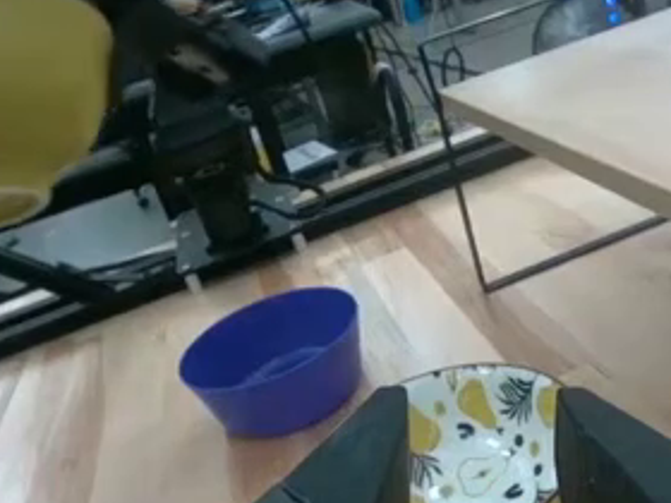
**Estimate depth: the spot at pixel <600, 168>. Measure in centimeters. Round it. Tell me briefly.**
Estimated at 29 cm.

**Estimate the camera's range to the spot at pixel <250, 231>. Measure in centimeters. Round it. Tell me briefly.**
78 cm.

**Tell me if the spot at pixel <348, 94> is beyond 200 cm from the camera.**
No

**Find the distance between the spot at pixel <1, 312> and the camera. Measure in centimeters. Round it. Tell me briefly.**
Estimated at 83 cm.

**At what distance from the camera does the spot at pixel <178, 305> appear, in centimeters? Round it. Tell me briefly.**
Around 73 cm.

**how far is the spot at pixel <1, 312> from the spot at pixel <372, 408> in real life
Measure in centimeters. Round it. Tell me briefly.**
81 cm

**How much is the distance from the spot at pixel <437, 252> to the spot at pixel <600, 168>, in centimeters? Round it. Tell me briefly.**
Estimated: 35 cm.

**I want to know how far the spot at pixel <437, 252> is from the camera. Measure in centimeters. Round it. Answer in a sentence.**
That's 64 cm.

